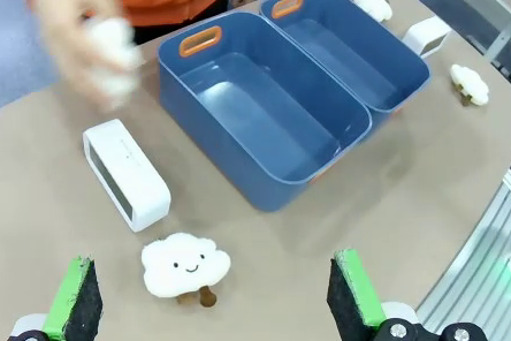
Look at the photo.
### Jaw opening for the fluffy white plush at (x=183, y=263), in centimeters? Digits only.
9.5

